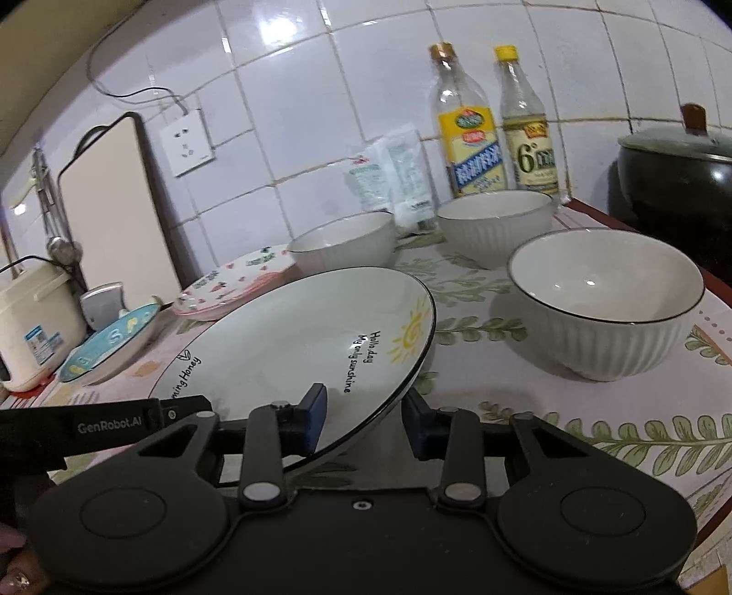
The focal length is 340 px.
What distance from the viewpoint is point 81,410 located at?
0.349ft

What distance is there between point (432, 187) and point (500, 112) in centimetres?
15.6

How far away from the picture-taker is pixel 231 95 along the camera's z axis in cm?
41.0

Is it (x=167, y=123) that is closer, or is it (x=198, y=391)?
(x=198, y=391)

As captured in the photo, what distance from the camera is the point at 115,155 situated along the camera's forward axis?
43.2cm

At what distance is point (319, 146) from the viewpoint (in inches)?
17.68

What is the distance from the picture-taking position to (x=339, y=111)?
1.382 ft

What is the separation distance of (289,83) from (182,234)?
313 millimetres

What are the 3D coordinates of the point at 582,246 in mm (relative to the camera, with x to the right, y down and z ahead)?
(146, -46, 187)

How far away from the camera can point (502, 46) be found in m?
0.315

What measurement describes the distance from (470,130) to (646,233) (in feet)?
0.836

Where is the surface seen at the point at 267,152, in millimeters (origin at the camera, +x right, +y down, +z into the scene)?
(-140, -247, 456)

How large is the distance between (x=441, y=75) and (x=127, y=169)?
1.696ft

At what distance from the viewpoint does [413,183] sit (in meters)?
0.429

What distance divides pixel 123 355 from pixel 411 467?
1.230 ft

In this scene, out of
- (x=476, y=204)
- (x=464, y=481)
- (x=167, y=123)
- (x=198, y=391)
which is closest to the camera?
(x=464, y=481)

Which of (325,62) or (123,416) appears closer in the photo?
(123,416)

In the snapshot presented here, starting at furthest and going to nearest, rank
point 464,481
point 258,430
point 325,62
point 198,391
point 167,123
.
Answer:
1. point 167,123
2. point 325,62
3. point 198,391
4. point 258,430
5. point 464,481

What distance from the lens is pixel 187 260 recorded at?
0.553 metres

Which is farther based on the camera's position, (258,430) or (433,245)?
(433,245)

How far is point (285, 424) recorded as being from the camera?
98 millimetres

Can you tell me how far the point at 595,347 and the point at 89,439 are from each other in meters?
0.222

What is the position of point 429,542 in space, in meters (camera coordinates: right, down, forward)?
(0.011, 0.036, 0.045)
